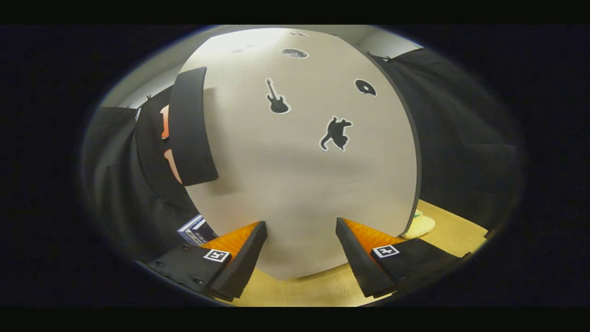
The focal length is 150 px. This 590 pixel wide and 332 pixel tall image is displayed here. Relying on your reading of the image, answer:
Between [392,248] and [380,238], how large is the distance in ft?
0.081

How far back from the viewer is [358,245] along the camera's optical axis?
0.314 ft

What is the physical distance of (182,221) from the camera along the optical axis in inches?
27.00

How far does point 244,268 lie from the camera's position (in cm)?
7.9

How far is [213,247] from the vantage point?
3.43 inches

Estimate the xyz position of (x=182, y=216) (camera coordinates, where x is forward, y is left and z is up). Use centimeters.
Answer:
(68.8, 71.2, -31.4)

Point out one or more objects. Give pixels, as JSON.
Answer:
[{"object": "long black handle", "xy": [189, 126]}, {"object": "white cabinet door", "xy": [295, 175]}, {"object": "tan wooden tabletop", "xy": [457, 234]}, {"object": "blue-and-white box", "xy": [196, 229]}]

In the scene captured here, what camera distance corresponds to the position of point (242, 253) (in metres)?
0.089

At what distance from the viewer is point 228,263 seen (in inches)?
2.80

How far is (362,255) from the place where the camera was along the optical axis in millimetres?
81

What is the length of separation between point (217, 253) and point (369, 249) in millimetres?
105

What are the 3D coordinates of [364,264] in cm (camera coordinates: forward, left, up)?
(7.1, -4.2, -6.7)

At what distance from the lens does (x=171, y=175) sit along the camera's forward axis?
0.651m
